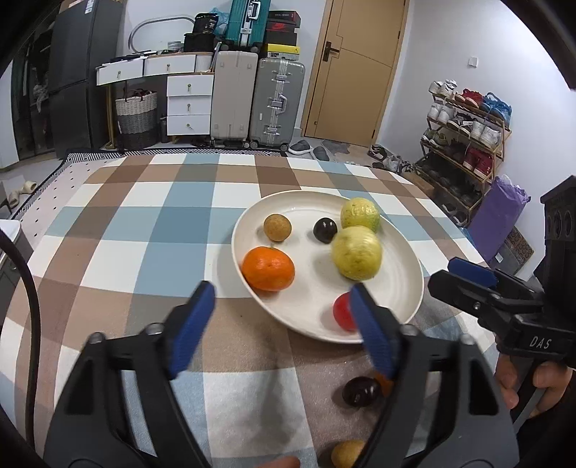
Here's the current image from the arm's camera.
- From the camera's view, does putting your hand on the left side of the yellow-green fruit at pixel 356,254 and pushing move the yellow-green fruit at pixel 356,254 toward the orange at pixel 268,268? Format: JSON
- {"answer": "no"}
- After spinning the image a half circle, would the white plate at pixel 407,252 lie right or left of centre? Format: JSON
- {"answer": "left"}
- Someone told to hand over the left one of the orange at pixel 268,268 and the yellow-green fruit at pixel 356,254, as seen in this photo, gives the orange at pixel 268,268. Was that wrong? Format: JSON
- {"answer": "no"}
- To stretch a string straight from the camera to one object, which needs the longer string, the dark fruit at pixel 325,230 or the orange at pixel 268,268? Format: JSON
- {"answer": "the dark fruit"}
